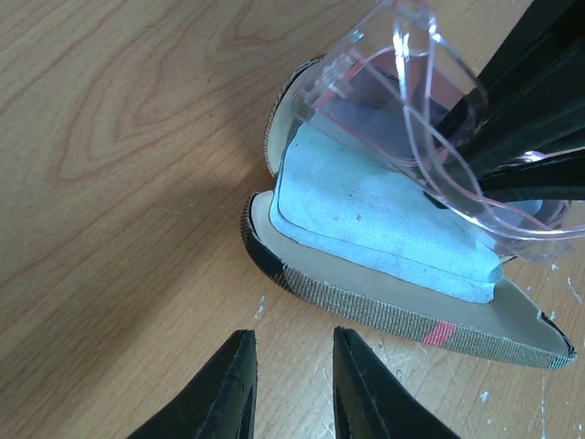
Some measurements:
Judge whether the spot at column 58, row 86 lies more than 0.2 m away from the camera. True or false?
false
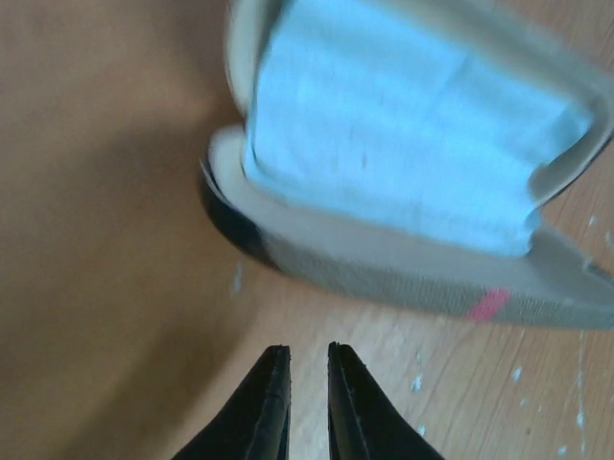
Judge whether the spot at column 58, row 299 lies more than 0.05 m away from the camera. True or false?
true
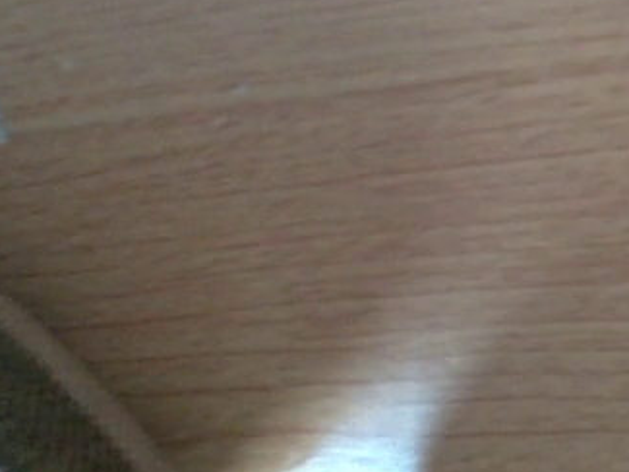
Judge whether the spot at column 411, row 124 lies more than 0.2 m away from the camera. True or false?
false
